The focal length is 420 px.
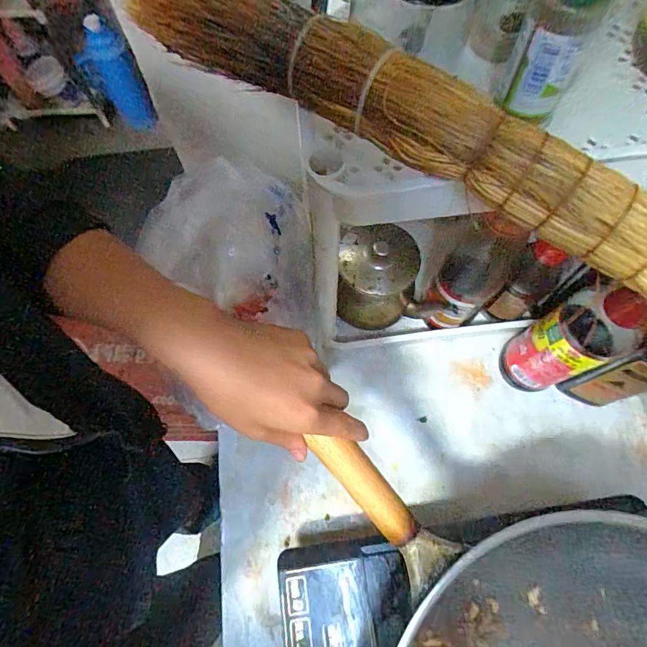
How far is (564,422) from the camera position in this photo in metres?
0.472

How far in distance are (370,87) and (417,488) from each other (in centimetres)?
39.5

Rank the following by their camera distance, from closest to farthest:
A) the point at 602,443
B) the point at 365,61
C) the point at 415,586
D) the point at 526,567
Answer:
the point at 365,61 < the point at 415,586 < the point at 526,567 < the point at 602,443

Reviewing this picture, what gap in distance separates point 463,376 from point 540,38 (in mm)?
349

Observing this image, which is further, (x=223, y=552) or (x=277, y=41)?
(x=223, y=552)

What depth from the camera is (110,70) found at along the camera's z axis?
40.0 cm

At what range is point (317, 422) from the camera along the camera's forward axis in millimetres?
271

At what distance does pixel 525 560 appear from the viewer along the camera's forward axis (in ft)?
1.178

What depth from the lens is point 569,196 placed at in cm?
17.8

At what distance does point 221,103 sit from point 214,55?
0.189 meters

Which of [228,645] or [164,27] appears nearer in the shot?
[164,27]

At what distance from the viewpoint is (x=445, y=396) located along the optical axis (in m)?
0.490

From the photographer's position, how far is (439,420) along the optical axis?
480mm

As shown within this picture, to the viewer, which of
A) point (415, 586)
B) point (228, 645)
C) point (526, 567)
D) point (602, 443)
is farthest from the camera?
point (602, 443)

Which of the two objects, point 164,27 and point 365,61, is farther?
point 164,27

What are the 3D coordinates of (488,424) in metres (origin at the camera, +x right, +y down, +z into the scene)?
(0.189, 0.115, 0.481)

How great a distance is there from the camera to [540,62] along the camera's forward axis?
9.02 inches

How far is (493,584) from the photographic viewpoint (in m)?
0.354

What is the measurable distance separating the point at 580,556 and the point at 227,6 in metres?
0.467

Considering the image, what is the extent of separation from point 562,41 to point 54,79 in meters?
0.465

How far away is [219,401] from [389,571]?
24.1 centimetres

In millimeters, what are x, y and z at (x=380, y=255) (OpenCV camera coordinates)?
(55, -65, 407)

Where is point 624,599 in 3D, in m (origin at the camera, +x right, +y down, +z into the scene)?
(0.255, 0.233, 0.355)
